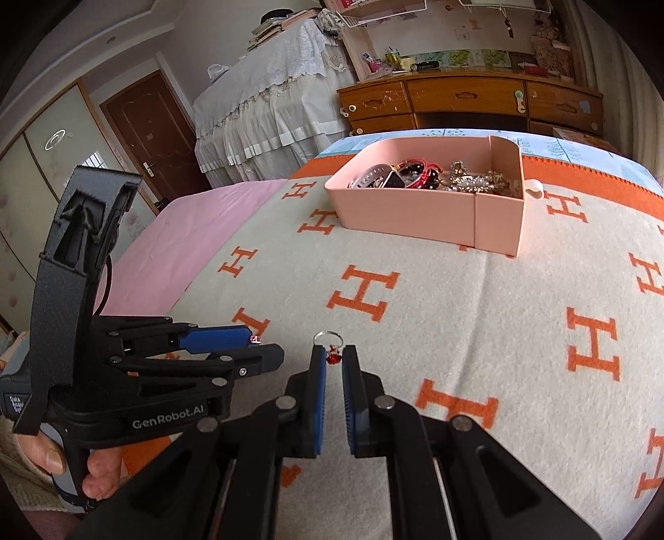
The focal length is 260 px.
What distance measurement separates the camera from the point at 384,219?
209mm

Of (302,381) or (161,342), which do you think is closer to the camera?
(302,381)

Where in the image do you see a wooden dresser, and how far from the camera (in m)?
(469, 104), 0.686 m

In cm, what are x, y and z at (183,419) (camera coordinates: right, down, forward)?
(-5.9, 5.2, 7.7)

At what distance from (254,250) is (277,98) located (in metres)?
1.26

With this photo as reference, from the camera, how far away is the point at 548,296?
0.403 ft

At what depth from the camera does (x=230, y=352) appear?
0.14 meters

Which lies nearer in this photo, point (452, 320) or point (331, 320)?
point (452, 320)

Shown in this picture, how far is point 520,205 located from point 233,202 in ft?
2.94

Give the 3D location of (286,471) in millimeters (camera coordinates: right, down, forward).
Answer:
(-27, 108, 118)

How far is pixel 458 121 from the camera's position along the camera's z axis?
823 millimetres

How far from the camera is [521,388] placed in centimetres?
10.0

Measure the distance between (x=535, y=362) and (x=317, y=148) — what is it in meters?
1.34

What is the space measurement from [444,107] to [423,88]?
113 mm

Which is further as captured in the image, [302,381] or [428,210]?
[428,210]

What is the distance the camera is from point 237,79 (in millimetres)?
1208

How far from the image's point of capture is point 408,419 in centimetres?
6.9

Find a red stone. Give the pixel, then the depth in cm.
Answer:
[334,359], 12.9 cm

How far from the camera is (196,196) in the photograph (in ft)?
4.01
